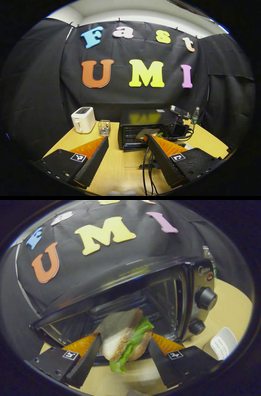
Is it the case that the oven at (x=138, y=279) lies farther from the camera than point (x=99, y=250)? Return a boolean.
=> False
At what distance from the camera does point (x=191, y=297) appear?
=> Its depth is about 9.5 cm.
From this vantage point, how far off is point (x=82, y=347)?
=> It's 8.6 cm away.
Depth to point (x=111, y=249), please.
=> Roughly 42.3 cm.
